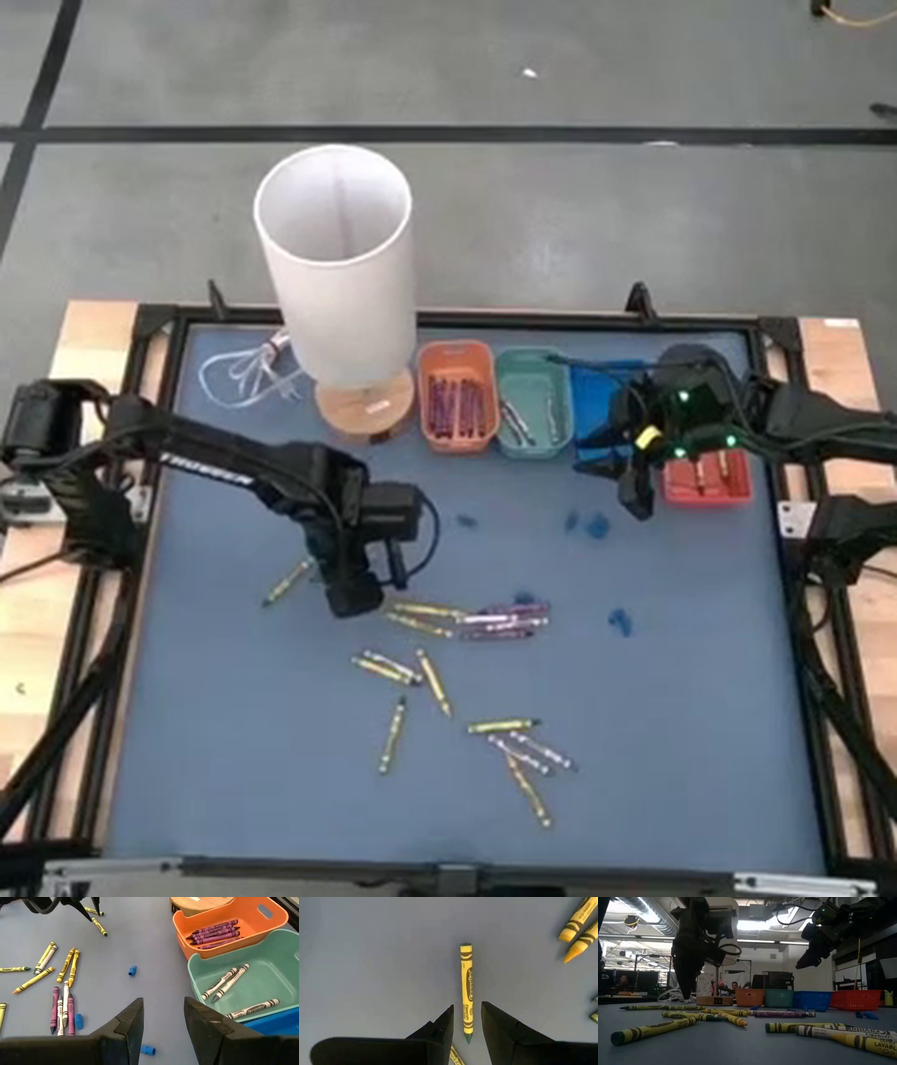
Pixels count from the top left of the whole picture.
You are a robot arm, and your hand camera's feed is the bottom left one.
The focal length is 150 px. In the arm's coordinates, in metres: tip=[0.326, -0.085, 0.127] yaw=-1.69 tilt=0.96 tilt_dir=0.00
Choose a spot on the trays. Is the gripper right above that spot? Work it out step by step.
Trays: pixel (272, 984)
Going straight down, the gripper lands at: (171, 1043)
Offset right in the image ≈ 0.158 m
Offset up in the image ≈ 0.077 m
Image right, in the arm's axes = (cos(yaw), sin(yaw)) = (cos(-1.69), sin(-1.69)) = (-0.119, -0.993)
Image up, in the arm's axes = (-sin(yaw), cos(yaw)) = (0.993, -0.119)
Move = offset right · image right + offset up · image up = 0.158 · (-0.119, -0.993) + 0.077 · (0.993, -0.119) = (0.058, -0.166) m
Goal = tip + move = (0.326, -0.085) + (0.058, -0.166) = (0.384, -0.251) m
Distance to move = √(0.058² + (-0.166)²) = 0.176 m
Lined up (within 0.02 m)? 0.176 ≥ 0.02, so no
